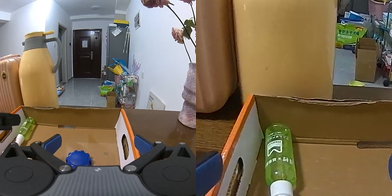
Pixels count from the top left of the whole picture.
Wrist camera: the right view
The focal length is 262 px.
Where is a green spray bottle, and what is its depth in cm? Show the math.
Position in the image: (280, 163)
Edges: (264, 174), (296, 173)
Apparent size = √((296 - 264)² + (174 - 173)²) = 32 px
True size ≈ 3.2 cm
Distance = focal length · true size / apparent size = 262 · 3.2 / 32 = 26.2 cm
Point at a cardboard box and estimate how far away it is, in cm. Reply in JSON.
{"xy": [377, 109], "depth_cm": 30.5}
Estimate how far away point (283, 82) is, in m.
0.330
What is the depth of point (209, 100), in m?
0.349
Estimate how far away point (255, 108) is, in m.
0.306
